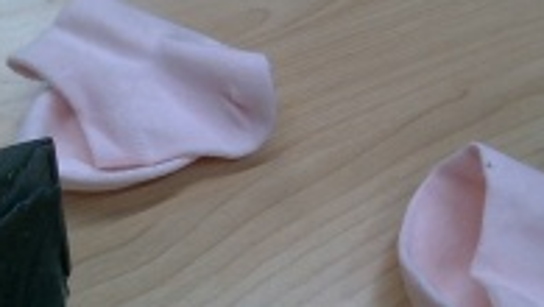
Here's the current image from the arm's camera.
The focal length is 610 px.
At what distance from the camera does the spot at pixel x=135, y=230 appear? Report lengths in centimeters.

19.8 cm

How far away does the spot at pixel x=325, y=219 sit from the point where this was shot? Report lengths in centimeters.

21.0 cm

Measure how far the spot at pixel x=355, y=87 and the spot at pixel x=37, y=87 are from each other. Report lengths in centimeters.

13.1 cm

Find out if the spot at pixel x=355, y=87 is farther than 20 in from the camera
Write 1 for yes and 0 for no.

0

